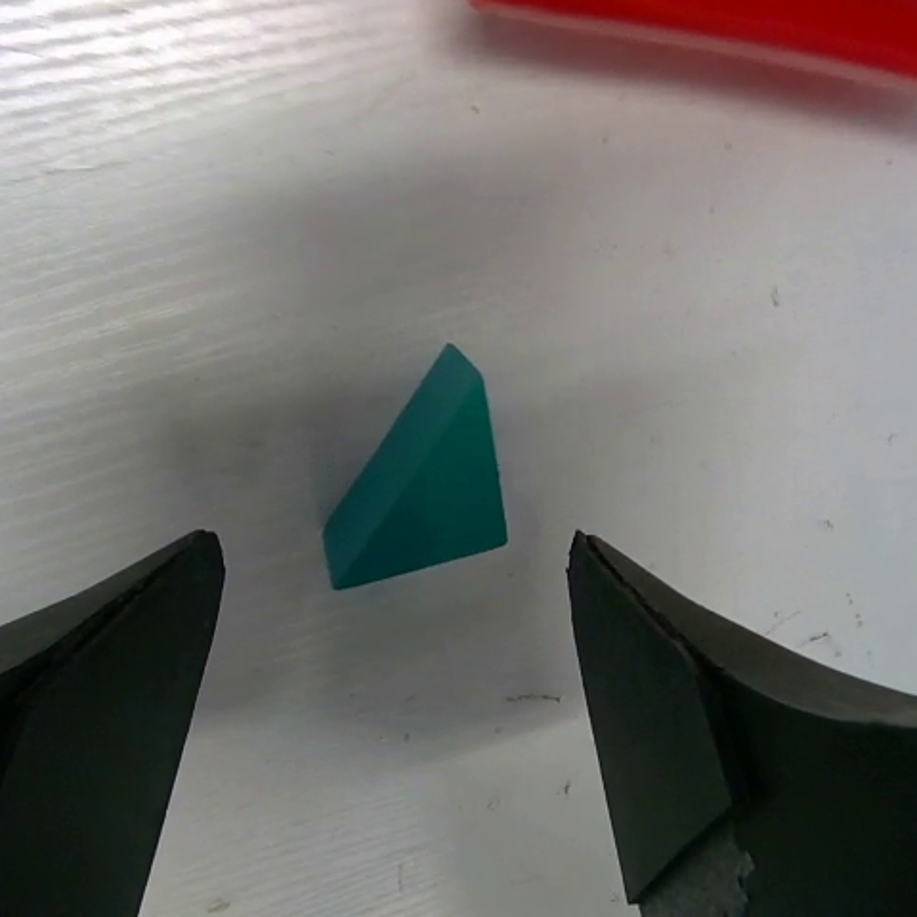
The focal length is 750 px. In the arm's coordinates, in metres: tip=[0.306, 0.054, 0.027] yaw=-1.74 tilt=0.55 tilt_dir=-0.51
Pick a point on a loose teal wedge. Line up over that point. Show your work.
Loose teal wedge: at (417, 480)
Spot straight below the gripper: (392, 547)
Gap right in the picture ≈ 0.005 m
Gap up in the picture ≈ 0.014 m
Picture right, in the arm's axes = (cos(yaw), sin(yaw)) = (cos(-1.74), sin(-1.74)) = (-0.168, -0.986)
Picture up, in the arm's axes = (-sin(yaw), cos(yaw)) = (0.986, -0.168)
Move = gap right · picture right + gap up · picture up = 0.005 · (-0.168, -0.986) + 0.014 · (0.986, -0.168) = (0.013, -0.007) m
Target = tip + move = (0.306, 0.054) + (0.013, -0.007) = (0.319, 0.047) m
Distance to move = √(0.013² + (-0.007)²) = 0.015 m
Lined up to begin with (within 0.02 m)? 0.015 < 0.02, so yes
